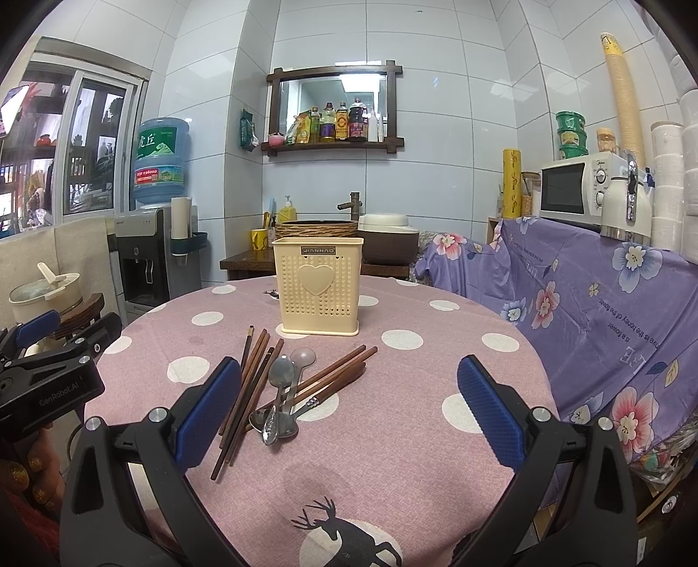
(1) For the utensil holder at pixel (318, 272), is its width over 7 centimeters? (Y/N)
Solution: Y
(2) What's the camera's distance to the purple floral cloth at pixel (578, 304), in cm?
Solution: ~52.3 centimeters
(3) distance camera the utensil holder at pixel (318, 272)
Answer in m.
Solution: ~0.412 meters
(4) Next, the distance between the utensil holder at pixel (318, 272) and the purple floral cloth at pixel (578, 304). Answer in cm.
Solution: ~67.8 centimeters
